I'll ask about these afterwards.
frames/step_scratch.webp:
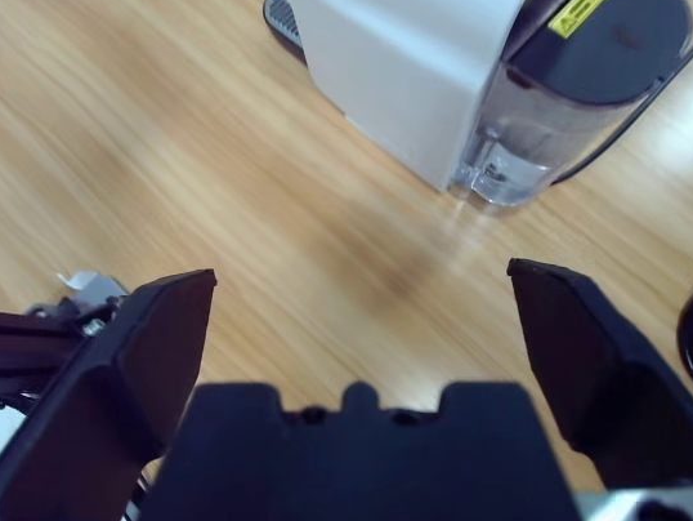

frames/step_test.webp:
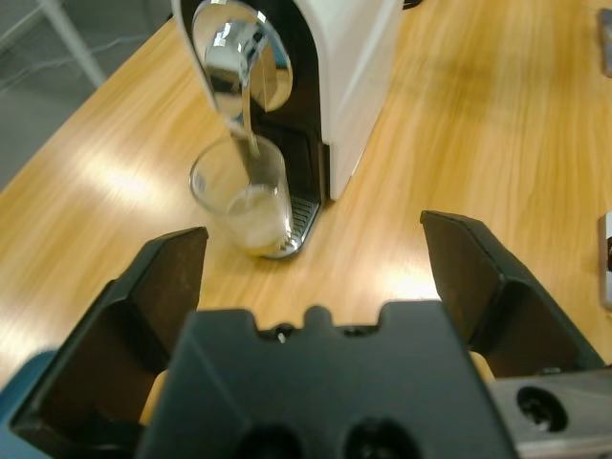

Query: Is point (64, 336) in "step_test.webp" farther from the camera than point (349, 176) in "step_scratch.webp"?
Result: No.
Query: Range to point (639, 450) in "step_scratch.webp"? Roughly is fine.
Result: 0.07 meters.
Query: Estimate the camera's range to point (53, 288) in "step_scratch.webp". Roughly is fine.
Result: 0.38 meters.
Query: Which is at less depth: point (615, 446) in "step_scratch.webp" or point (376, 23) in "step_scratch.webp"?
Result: Point (615, 446) in "step_scratch.webp".
